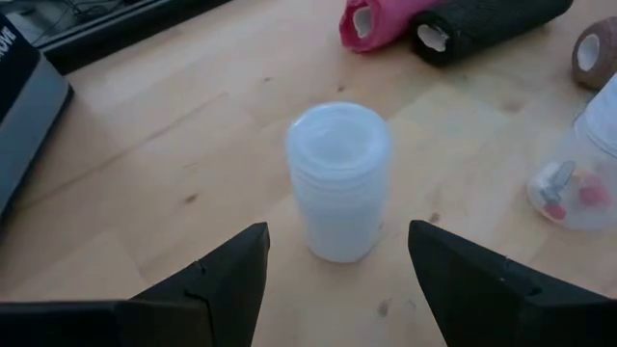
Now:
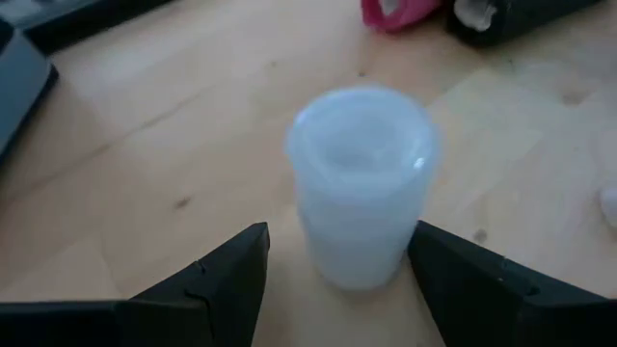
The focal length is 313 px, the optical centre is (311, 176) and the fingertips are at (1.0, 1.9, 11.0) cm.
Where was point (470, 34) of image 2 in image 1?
[431, 54]
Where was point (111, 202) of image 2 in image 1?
[127, 202]
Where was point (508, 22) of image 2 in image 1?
[457, 46]
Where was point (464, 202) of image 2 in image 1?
[423, 192]
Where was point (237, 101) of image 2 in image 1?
[234, 113]
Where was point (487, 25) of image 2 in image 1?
[444, 48]
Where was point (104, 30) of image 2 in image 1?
[114, 52]
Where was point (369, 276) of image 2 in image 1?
[350, 249]
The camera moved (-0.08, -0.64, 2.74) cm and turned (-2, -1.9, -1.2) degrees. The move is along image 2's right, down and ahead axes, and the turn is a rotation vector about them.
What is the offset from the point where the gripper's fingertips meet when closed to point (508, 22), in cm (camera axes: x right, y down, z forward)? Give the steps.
Match in image 1: (457, 46)
Lens distortion: small
With the camera's turn undone = (457, 46) rotated by (2, 1.9, 1.2) degrees = (475, 34)
Disparity in x = 475 - 508 = -33 px
Pixels from centre = 475 - 311 = 164 px
Depth = (focal length × move right - pixels from centre × move ahead) / disparity = (313 × (-0.08) - 164 × 2.74) / (-33) = (-25.04 - 449.36) / (-33) = -474.4 / (-33) = 14.4 cm
Right of the camera ≈ 9.2 cm
Down from the camera ≈ -7.2 cm
Offset = (right, down, depth) - fingertips = (9.2, -7.2, 14.4) - (1.0, 1.9, 11.0) = (8.2, -9.1, 3.4) cm
Is that point where the fingertips would close? no
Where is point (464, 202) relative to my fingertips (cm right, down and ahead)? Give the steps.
Match in image 1: (423, 192)
Lens distortion: small
With the camera's turn undone = (423, 192) rotated by (2, 1.9, 1.2) degrees = (434, 184)
Disparity in x = 434 - 464 = -30 px
Pixels from centre = 434 - 311 = 123 px
Depth = (focal length × move right - pixels from centre × move ahead) / disparity = (313 × (-0.08) - 123 × 2.74) / (-30) = (-25.04 - 337.02) / (-30) = -362.06 / (-30) = 12.1 cm
Right of the camera = (x - centre x) × depth / focal length = (464 - 311) × 12.1 / 313 = 5.9 cm
Down from the camera = (y - centre y) × depth / focal length = (202 - 176) × 12.1 / 313 = 1.0 cm
Offset = (right, down, depth) - fingertips = (5.9, 1.0, 12.1) - (1.0, 1.9, 11.0) = (4.9, -0.9, 1.1) cm
Is that point where the fingertips would close? maybe
